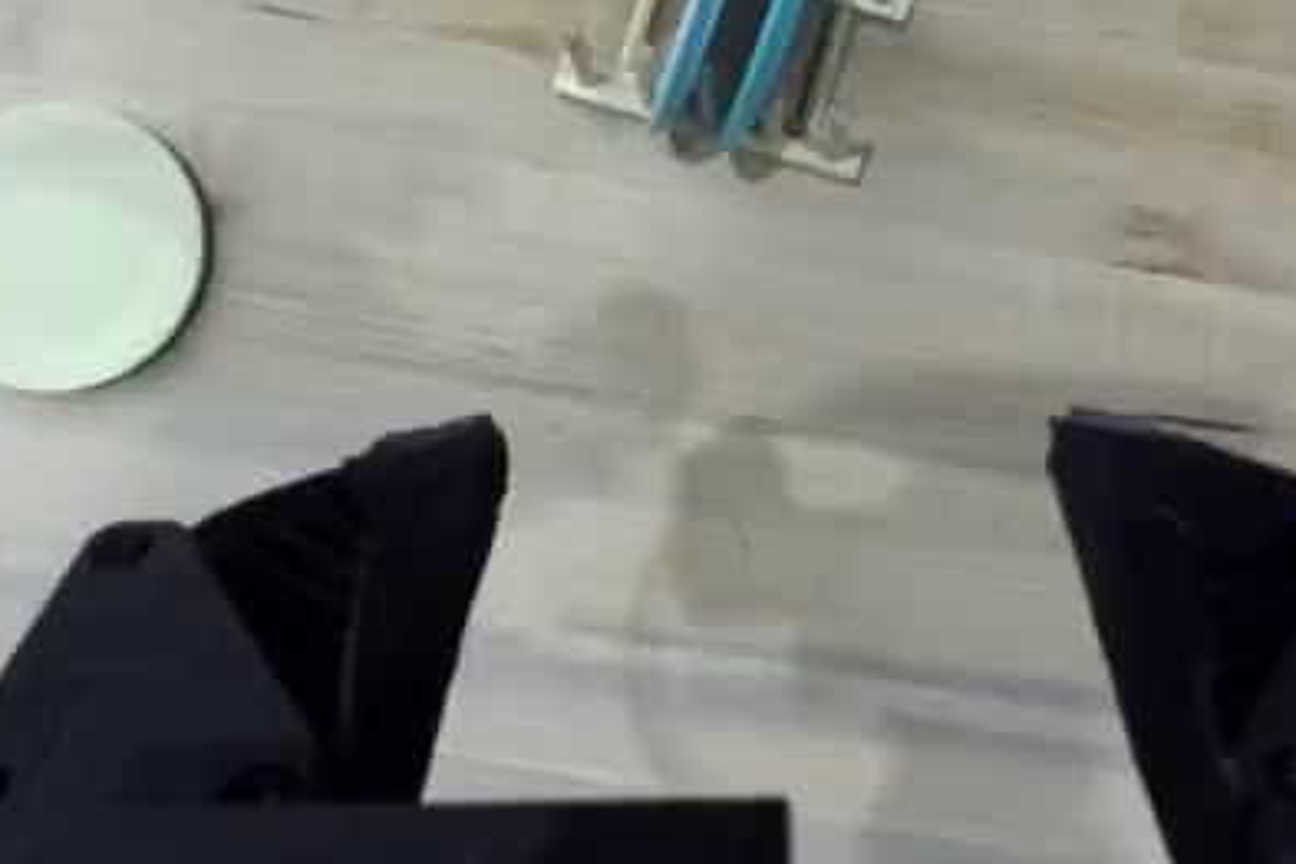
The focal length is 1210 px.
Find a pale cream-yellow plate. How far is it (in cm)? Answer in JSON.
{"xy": [54, 232], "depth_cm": 48.1}
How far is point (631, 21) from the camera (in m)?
0.49
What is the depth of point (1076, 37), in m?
0.50
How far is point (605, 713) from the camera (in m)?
0.48
